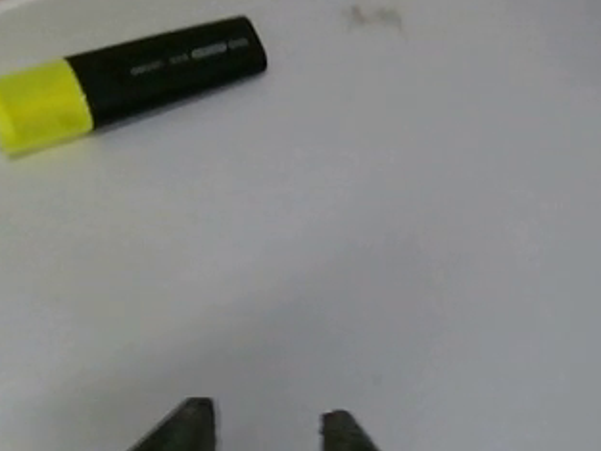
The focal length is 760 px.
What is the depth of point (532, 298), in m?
0.31
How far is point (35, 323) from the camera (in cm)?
25.8
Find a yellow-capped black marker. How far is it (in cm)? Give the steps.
Position in the image: (45, 106)
Opposite edges: (113, 46), (134, 114)
Size in pixels = √((134 - 113)² + (114 - 46)²) = 71 px
Real size ≈ 2.5 cm
Depth = focal length × real size / size in pixels = 760 × 2.5 / 71 = 26.8 cm
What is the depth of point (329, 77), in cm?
30.5
